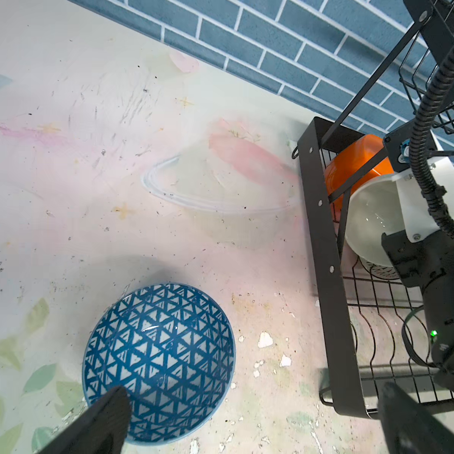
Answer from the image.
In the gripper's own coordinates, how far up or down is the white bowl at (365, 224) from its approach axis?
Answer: For the arm to point straight at the white bowl at (365, 224), its up/down shift in the end effector's frame is 1.4 in down.
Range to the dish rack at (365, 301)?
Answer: Somewhere near 15.8 in.
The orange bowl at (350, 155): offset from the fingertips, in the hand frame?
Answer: Move the gripper 5.9 in right, 0.9 in up and 13.5 in forward.
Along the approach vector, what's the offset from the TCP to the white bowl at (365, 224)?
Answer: Around 9.1 in to go.
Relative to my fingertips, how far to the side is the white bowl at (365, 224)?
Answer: About 5.5 in right.
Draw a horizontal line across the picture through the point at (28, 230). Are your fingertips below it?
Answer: Yes.
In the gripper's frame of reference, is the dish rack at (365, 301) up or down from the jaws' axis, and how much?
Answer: For the arm to point straight at the dish rack at (365, 301), its up/down shift in gripper coordinates is 6.7 in down.
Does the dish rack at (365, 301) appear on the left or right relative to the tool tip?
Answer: Right, judging by the image.
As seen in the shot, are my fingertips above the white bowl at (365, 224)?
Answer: No.
